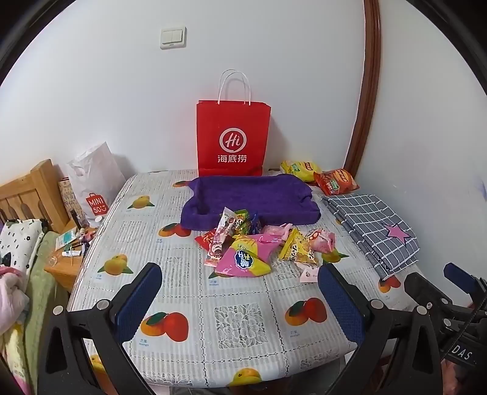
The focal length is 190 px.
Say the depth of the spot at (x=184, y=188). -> 60.0cm from the camera.
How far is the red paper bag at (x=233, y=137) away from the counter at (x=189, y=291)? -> Best guess: 45.6cm.
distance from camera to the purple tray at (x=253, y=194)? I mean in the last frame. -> About 58.4cm from the camera.
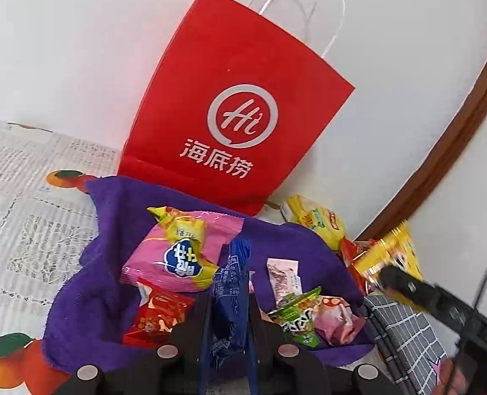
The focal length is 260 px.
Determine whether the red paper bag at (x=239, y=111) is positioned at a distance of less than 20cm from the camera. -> No
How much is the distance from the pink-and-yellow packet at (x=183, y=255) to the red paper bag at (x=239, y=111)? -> 17.7cm
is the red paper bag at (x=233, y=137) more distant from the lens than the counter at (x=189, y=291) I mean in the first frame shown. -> Yes
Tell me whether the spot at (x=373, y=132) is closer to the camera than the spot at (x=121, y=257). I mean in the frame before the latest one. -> No
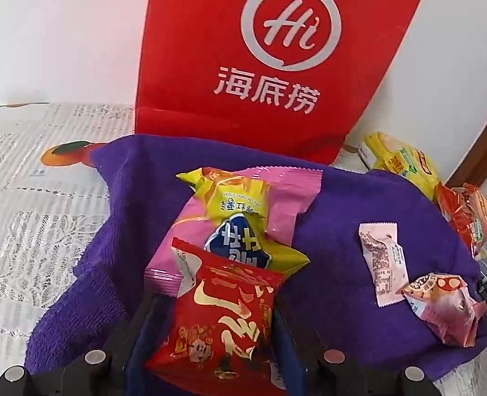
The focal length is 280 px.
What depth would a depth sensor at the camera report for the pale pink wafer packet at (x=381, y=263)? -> Close to 21.8cm.
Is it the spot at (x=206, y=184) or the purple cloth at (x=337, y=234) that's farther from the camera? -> Farther: the purple cloth at (x=337, y=234)
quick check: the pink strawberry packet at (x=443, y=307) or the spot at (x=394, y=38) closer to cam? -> Looks like the pink strawberry packet at (x=443, y=307).
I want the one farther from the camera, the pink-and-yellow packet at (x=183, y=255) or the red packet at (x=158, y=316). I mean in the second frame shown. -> The pink-and-yellow packet is more distant.
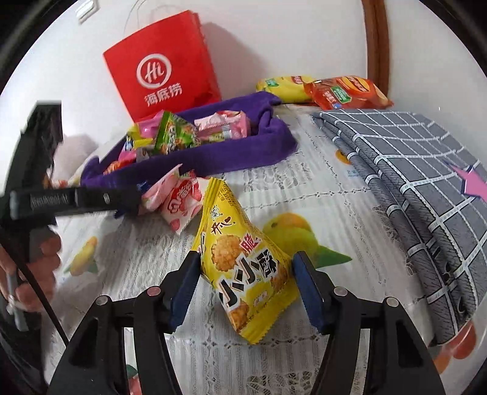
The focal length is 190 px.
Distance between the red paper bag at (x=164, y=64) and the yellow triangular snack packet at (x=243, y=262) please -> I get 42.3cm.
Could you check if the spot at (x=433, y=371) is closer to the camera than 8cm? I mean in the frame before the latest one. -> No
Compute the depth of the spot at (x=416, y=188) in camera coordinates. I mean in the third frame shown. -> Maybe 31.4cm.
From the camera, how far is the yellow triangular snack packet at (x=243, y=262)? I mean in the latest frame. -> 9.1cm, roughly.
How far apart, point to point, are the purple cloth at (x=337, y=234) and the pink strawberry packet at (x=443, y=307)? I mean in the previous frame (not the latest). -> approx 12.2cm
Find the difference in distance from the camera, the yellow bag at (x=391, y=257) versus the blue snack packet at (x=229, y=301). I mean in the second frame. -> Around 11.0cm, I think.
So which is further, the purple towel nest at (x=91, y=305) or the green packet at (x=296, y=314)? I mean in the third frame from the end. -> The green packet is farther.
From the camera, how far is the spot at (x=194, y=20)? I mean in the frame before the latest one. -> Around 18.4cm.
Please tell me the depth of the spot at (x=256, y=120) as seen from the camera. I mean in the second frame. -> 30.8cm, roughly.
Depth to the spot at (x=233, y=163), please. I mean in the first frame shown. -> 61.4cm.
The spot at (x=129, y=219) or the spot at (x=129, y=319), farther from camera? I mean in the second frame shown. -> Farther: the spot at (x=129, y=219)
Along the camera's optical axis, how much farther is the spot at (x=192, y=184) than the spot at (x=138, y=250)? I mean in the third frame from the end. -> It's 12.4cm deeper.
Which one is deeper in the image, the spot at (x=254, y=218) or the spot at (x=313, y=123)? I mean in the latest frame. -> The spot at (x=313, y=123), I'd say.
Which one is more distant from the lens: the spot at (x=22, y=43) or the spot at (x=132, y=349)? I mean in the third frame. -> The spot at (x=22, y=43) is farther.
